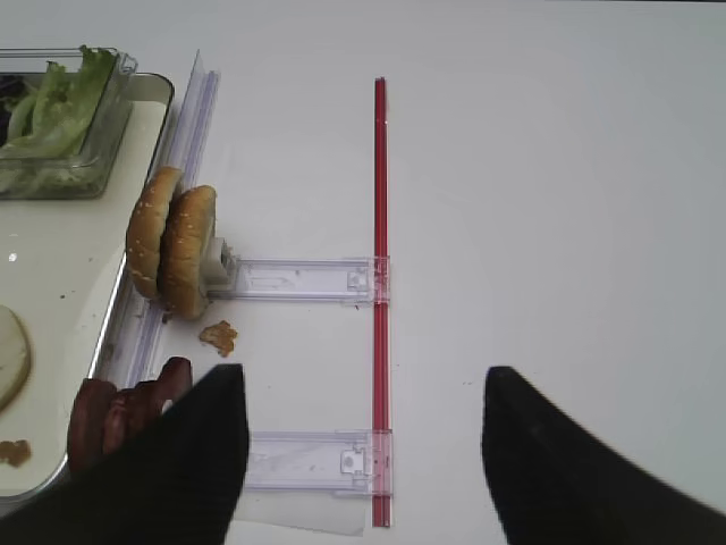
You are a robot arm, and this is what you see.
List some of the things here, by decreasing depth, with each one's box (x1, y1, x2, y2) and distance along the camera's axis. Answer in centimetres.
clear plastic rail: [126, 51, 220, 386], 48.6 cm
green lettuce: [0, 47, 116, 159], 45.0 cm
clear plastic container: [0, 48, 137, 200], 43.5 cm
white tray: [0, 75, 174, 504], 42.3 cm
clear plastic rail: [209, 258, 389, 304], 41.8 cm
brown food piece: [199, 320, 238, 358], 39.2 cm
round flatbread: [0, 305, 31, 411], 37.1 cm
red strip: [373, 77, 391, 528], 36.3 cm
clear plastic rail: [245, 430, 392, 496], 34.7 cm
brown food piece: [158, 185, 217, 320], 34.7 cm
brown food piece: [0, 439, 32, 468], 34.4 cm
brown food piece: [126, 167, 183, 300], 33.1 cm
brown food piece: [152, 357, 193, 414], 32.6 cm
brown food piece: [67, 379, 117, 473], 28.8 cm

